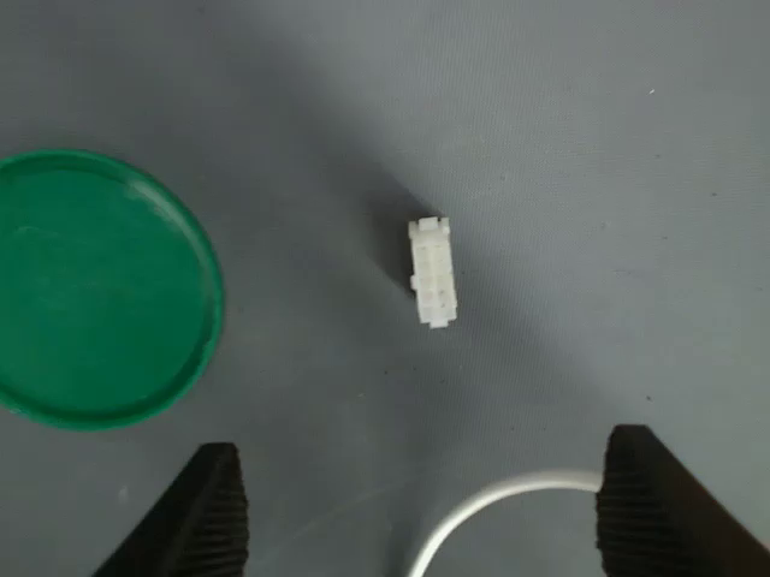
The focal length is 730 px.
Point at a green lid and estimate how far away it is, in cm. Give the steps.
Location: (111, 281)
Opposite edges: (111, 159), (111, 426)
Span in the image = 426 − 159 = 267 px
True span ≈ 8.0 cm
Distance from the camera = focal length × true span / span in the image = 730 × 8.0 / 267 = 21.9 cm
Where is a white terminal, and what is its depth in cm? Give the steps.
Location: (431, 279)
Opposite edges: (426, 217), (437, 327)
Span in the image = √((437 − 426)² + (327 − 217)²) = 111 px
True span ≈ 3.0 cm
Distance from the camera = focal length × true span / span in the image = 730 × 3.0 / 111 = 19.7 cm
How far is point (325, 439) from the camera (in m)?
0.228
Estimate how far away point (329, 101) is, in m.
0.201
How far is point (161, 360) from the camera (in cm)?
21.8
